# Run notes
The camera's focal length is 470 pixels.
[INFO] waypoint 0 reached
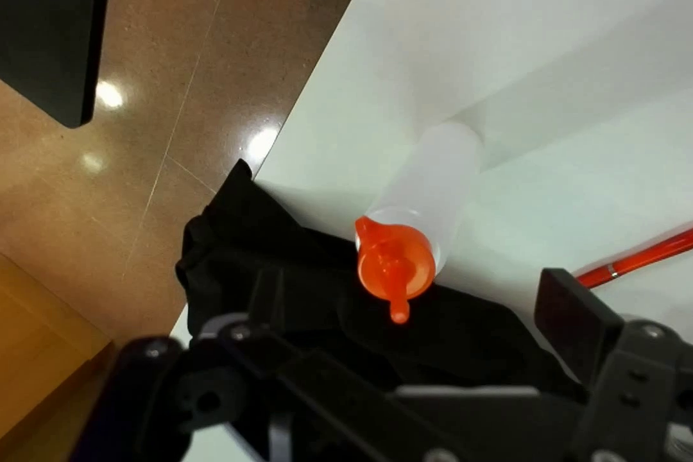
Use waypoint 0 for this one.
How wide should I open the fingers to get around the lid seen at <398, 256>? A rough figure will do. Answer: 42 millimeters
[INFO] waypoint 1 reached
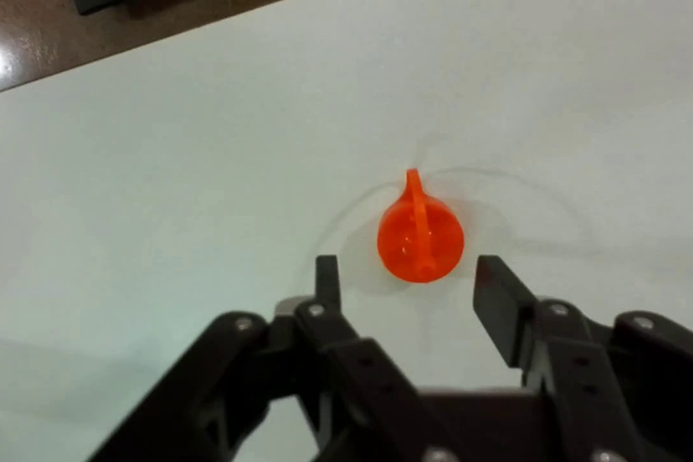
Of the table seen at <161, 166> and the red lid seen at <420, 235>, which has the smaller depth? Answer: the red lid
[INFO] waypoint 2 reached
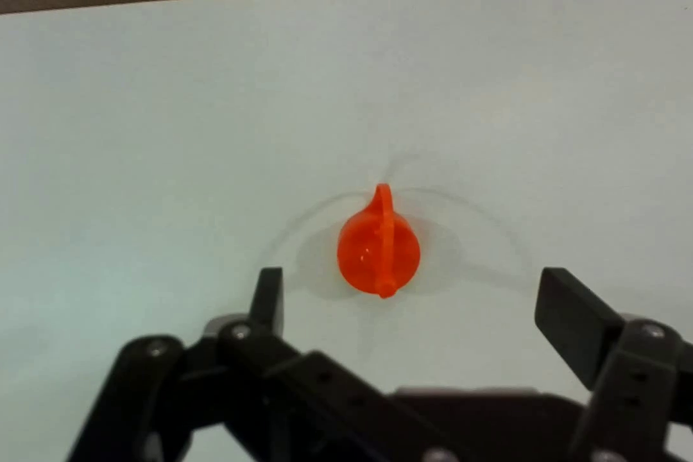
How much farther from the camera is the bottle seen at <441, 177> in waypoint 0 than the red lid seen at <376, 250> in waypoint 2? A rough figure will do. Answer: 80 millimeters
